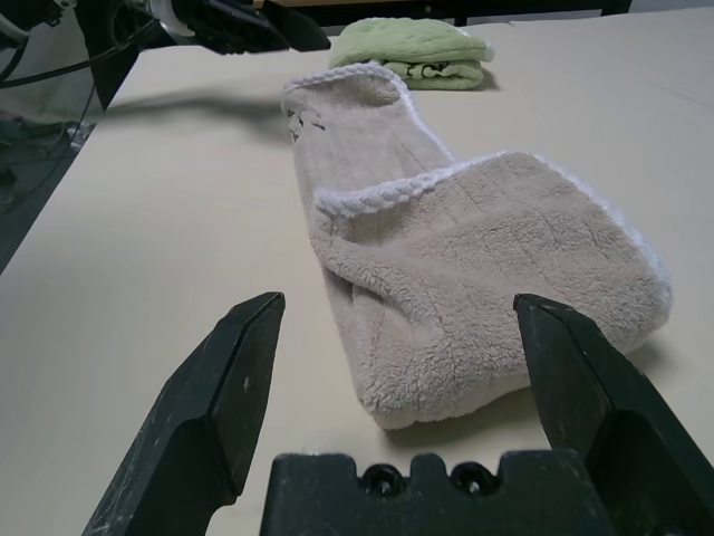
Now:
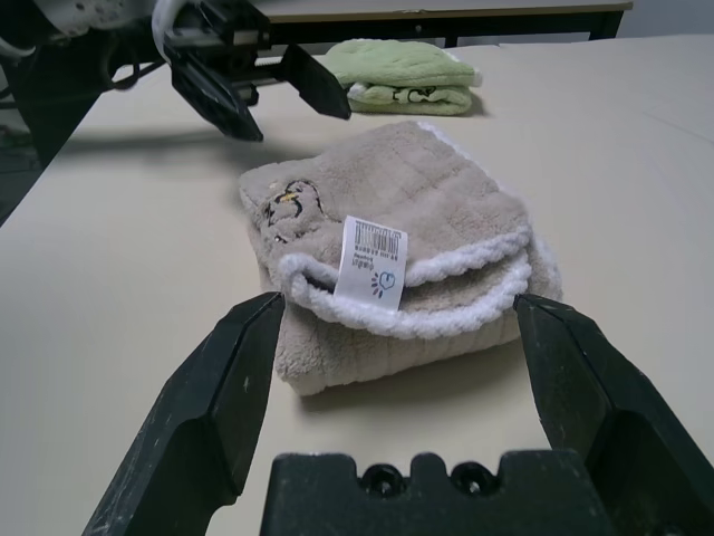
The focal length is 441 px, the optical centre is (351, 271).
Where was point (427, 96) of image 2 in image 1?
[440, 71]
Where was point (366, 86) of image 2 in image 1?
[381, 63]
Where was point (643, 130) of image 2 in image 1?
[653, 100]
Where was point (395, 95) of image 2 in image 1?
[409, 71]
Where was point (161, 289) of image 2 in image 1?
[202, 244]
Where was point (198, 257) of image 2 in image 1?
[232, 216]
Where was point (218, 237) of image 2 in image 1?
[249, 199]
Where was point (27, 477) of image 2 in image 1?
[104, 391]
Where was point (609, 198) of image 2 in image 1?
[618, 162]
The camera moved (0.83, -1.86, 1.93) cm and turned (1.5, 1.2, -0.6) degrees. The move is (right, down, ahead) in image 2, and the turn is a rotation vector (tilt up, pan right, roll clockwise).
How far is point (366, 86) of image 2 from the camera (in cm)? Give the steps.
Match in image 1: (381, 63)
Lens distortion: small
Without the rotation = (381, 63) rotated by (-1.5, -1.2, 0.6) degrees = (374, 77)
Shift in y = 77 - 86 = -9 px, too small to triangulate
Depth by eye ≈ 44.2 cm
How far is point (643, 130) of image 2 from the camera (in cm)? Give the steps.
Match in image 1: (653, 100)
Lens distortion: small
Without the rotation = (653, 100) rotated by (-1.5, -1.2, 0.6) degrees = (639, 118)
Shift in y = 118 - 130 = -12 px
Pixels from centre = 118 - 271 = -153 px
Depth = (focal length * move down - pixels from centre * move ahead) / shift = (441 * (-1.86) - (-153) * 1.93) / (-12) = (-820.26 - (-295.29)) / (-12) = -524.97 / (-12) = 43.7 cm
